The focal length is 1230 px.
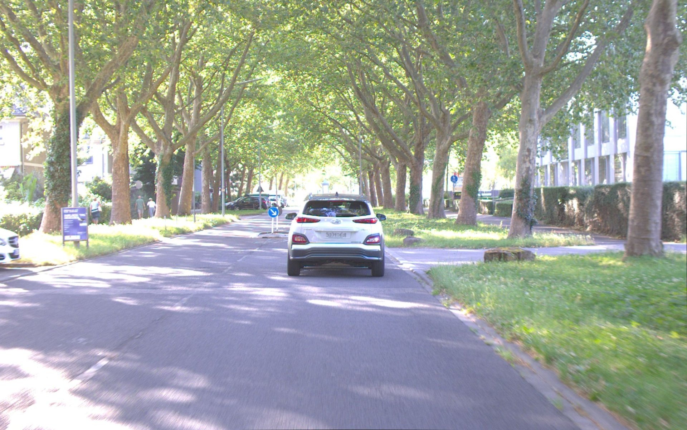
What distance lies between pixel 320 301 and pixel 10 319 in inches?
181

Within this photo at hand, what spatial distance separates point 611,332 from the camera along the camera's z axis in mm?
12249

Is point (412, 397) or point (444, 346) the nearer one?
point (412, 397)

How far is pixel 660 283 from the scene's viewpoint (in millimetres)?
18517

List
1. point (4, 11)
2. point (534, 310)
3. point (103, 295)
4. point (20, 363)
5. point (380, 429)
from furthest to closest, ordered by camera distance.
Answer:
1. point (4, 11)
2. point (103, 295)
3. point (534, 310)
4. point (20, 363)
5. point (380, 429)

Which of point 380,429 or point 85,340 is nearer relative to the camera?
point 380,429

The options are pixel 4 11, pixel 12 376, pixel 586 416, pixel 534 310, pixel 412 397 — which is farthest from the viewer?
pixel 4 11

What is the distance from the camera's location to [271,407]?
28.7ft

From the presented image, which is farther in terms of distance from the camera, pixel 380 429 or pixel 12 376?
pixel 12 376

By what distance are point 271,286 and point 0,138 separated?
5911 cm

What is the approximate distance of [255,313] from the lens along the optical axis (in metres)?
15.8

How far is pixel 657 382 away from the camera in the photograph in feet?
29.8

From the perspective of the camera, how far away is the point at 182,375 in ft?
34.3

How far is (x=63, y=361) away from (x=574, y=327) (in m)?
5.20

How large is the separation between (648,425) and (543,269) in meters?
14.6

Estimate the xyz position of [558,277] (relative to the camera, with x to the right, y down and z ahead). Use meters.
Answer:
(3.66, 1.13, 20.70)

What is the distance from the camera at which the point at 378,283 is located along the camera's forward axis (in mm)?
21362

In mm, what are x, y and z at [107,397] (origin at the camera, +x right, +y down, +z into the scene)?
(-1761, 1393, 9222)

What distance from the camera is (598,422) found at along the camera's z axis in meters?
8.51

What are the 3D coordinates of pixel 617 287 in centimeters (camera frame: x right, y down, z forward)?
(414, 114, 1840)

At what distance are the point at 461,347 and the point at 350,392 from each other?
3206 millimetres

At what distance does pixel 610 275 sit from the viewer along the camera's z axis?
69.1 feet

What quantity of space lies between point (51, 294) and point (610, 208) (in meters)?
32.9
